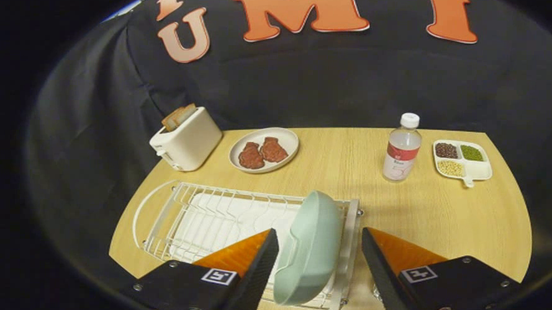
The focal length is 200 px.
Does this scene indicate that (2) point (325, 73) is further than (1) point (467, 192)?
Yes

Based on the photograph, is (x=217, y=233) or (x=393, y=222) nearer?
(x=393, y=222)

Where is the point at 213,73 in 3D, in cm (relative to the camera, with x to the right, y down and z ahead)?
(-22.0, -31.2, 61.7)

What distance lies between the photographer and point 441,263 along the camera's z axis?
5.9 centimetres

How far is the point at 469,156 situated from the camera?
32.3 cm

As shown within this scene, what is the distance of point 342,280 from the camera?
205 mm

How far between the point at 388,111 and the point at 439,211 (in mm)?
342

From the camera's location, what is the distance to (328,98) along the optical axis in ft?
1.78

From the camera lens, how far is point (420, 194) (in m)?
0.33

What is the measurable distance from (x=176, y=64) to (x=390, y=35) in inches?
28.08

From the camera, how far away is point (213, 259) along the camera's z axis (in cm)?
10.1

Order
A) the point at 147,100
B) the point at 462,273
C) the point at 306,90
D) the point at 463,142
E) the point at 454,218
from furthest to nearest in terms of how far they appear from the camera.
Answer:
the point at 147,100
the point at 306,90
the point at 463,142
the point at 454,218
the point at 462,273

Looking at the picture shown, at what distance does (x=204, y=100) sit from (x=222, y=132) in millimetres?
175

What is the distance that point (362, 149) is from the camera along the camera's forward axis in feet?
1.56

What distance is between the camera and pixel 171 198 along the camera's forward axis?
0.43 meters

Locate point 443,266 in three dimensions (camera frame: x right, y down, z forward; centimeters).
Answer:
(7.4, 6.1, 5.6)

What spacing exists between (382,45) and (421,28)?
11.6 cm

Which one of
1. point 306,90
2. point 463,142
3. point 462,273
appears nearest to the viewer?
point 462,273

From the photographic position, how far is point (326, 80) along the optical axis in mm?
507

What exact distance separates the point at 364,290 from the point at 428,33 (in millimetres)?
628

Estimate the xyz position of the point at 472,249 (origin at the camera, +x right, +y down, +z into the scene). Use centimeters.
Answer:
(35.0, 20.3, 19.7)

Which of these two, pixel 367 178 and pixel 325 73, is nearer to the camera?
pixel 367 178

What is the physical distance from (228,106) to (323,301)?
2.325 ft
